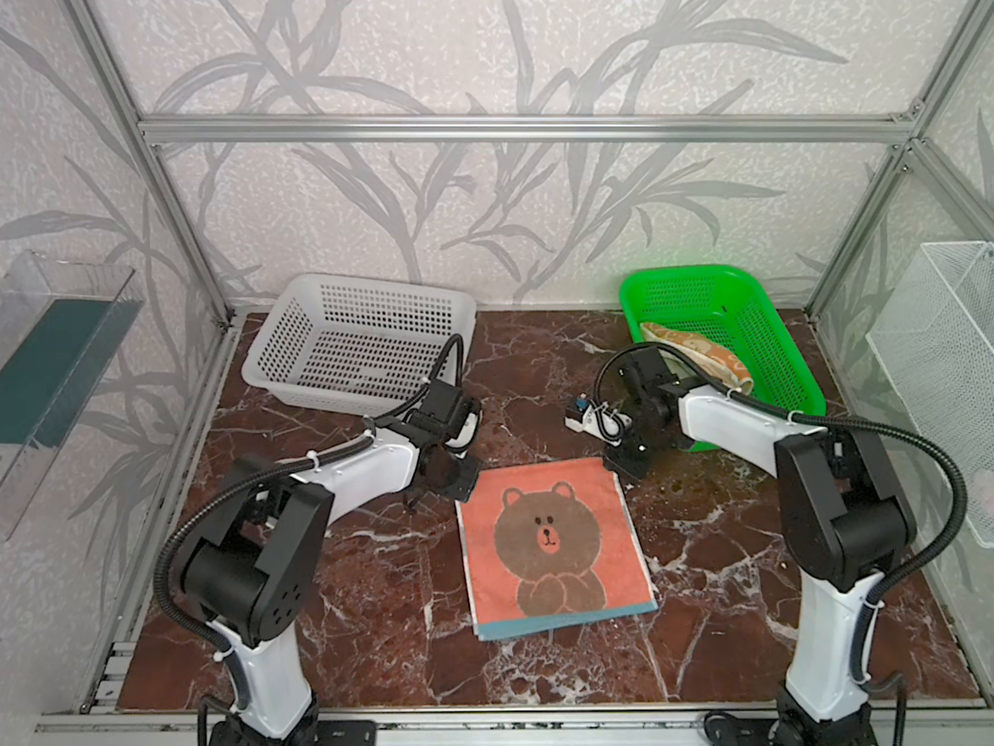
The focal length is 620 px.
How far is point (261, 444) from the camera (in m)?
1.048
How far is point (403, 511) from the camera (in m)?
0.966
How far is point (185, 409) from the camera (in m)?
1.148
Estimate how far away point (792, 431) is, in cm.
58.1
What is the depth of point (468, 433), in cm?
83.6
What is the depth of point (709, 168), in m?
1.054
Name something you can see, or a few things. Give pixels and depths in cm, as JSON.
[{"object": "aluminium frame rail", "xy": [152, 128], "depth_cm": 95.9}]
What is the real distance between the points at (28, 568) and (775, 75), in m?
1.222
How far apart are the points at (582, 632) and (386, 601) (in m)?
0.276
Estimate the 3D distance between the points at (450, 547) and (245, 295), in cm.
68.3
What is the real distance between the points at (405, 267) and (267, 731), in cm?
81.1
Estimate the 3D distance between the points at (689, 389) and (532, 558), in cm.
35.1
